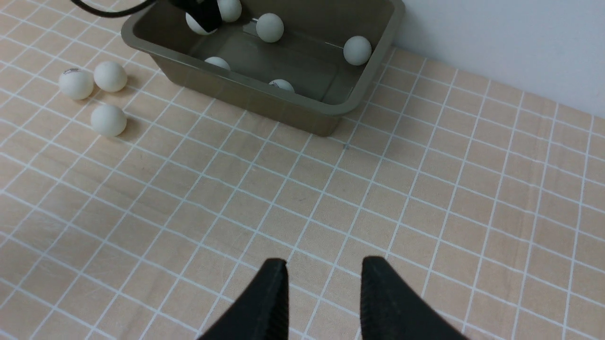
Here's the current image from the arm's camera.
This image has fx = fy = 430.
Depth estimate for point (302,24), please. Maybe 64.7 cm.
Which sits further from the lens, point (456,51) or point (64,192)? Point (456,51), it's more distant.
Let me check the distance from point (317,215) to point (302,24). approx 31.1 cm
depth from camera for point (317,215) 50.1 cm from the camera.
Please tell me the depth of point (335,276) as seen from the camera. Point (335,276) sits about 46.3 cm away.
Taking point (511,300) as the reference, how far behind it is point (125,111) in depth? Around 12.1 cm deeper.
